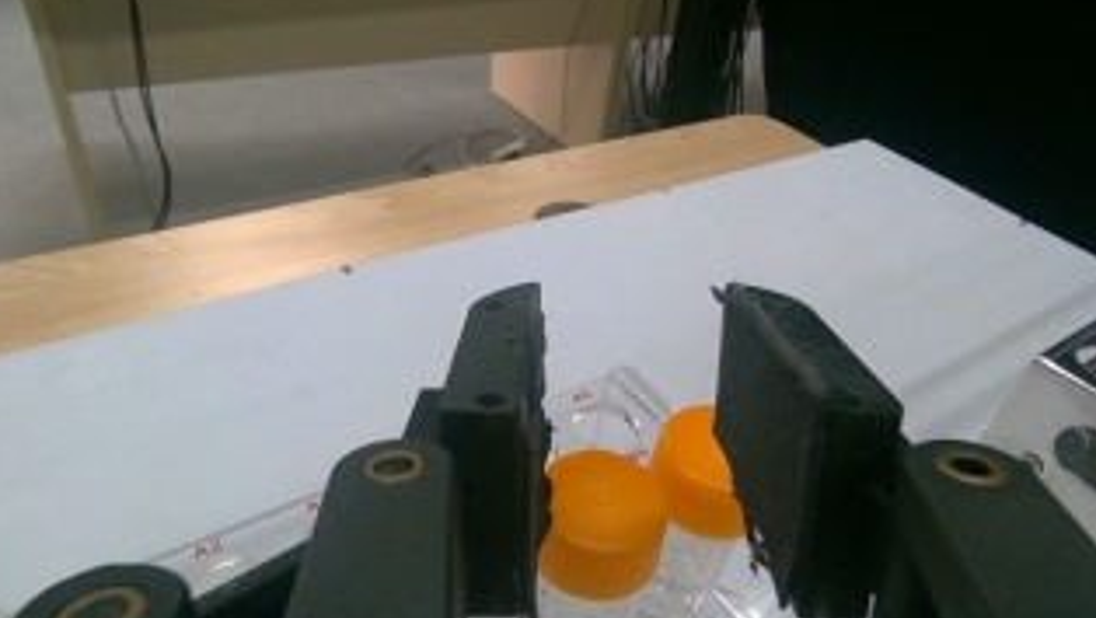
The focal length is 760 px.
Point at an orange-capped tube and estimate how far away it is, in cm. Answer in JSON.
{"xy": [605, 525], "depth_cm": 9.5}
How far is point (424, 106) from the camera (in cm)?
222.1
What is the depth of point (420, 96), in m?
2.280
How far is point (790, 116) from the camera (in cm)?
143.4
